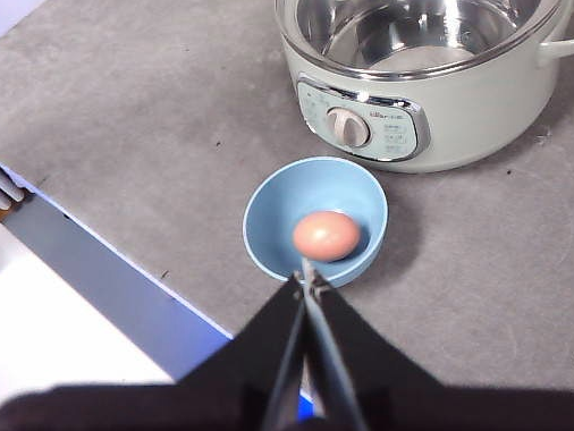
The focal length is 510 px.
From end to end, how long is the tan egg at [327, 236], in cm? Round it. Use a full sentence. Along its longest axis, the tan egg at [327, 236] measures 6 cm.
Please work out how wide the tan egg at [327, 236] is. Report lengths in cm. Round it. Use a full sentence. From the image, the width of the tan egg at [327, 236] is estimated at 4 cm.
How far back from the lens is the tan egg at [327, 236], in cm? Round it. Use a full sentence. The tan egg at [327, 236] appears at a camera distance of 42 cm.
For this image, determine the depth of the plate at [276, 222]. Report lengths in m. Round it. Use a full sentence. The range from the camera to the plate at [276, 222] is 0.45 m.
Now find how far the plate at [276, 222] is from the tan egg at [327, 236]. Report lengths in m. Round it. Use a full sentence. Going straight from the tan egg at [327, 236] to the plate at [276, 222] covers 0.05 m.
